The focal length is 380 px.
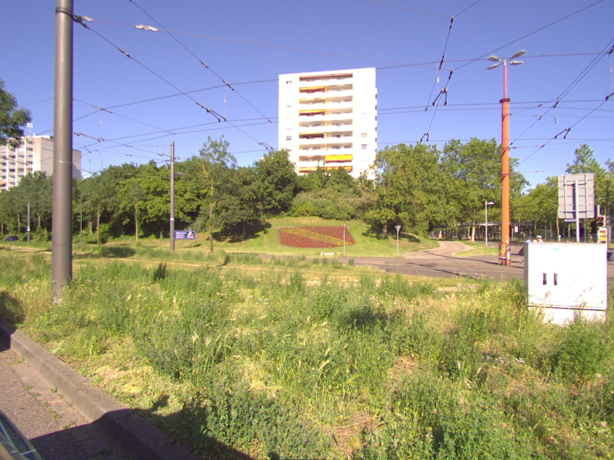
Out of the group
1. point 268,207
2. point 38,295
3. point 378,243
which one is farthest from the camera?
point 268,207

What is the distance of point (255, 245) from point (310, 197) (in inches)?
566

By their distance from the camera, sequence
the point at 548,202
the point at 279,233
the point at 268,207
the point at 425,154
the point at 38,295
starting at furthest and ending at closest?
the point at 425,154 → the point at 548,202 → the point at 268,207 → the point at 279,233 → the point at 38,295

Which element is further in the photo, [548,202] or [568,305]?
[548,202]

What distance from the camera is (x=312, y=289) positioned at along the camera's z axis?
9.18 metres

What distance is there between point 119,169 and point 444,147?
60.2 meters

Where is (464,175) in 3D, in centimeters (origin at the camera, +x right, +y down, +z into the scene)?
(3221, -1087, 7901)

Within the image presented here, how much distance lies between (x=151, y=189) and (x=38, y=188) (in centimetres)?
1463

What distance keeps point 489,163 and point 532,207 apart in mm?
15515

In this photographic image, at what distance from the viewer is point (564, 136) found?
1482cm

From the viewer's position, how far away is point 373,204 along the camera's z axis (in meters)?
53.5

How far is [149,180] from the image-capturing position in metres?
53.8

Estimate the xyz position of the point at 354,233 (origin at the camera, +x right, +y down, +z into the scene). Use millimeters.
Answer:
(6123, 394, 49572)

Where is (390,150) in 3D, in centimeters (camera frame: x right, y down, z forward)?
(1064, -978, 4888)

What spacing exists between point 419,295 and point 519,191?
6805cm

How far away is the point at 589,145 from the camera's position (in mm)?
54051

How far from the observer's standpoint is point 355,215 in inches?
2119

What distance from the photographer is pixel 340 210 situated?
2087 inches

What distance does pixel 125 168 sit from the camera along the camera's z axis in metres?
63.8

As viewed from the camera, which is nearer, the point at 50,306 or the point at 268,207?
the point at 50,306

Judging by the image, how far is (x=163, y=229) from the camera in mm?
62354

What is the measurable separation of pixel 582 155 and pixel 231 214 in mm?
48310

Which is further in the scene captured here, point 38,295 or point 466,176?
point 466,176
